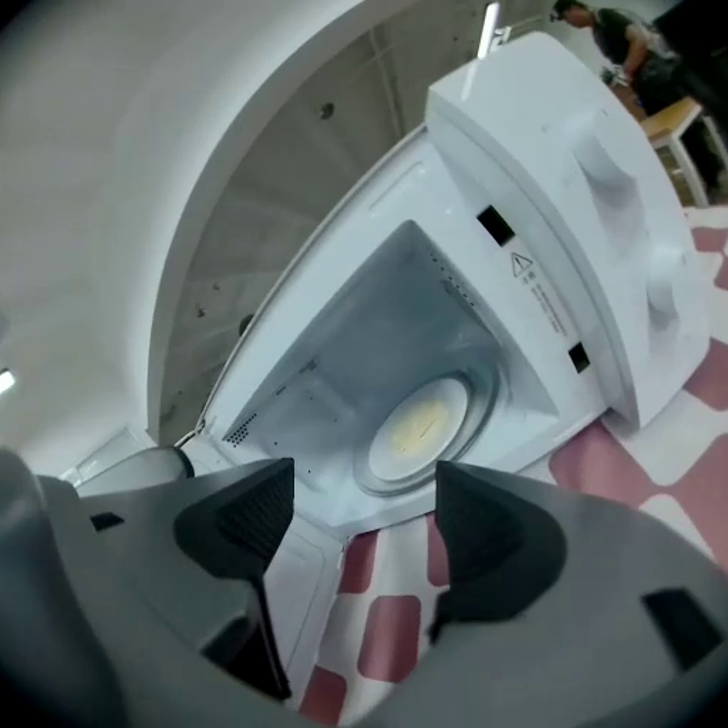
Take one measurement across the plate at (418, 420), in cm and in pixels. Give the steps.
Actual size ≈ 16.0 cm
Edge pixels: (374, 475), (464, 385)
Size in the image = √((464 - 374)² + (475 - 385)²) = 127 px
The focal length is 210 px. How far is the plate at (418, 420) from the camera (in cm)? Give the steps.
Distance = focal length × actual size / size in the image = 210 × 16.0 / 127 = 26.5 cm
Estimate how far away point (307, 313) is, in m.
0.137
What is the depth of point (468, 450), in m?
0.183
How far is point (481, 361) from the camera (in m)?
0.269
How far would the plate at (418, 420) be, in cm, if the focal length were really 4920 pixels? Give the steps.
Distance = focal length × actual size / size in the image = 4920 × 16.0 / 127 = 619.8 cm
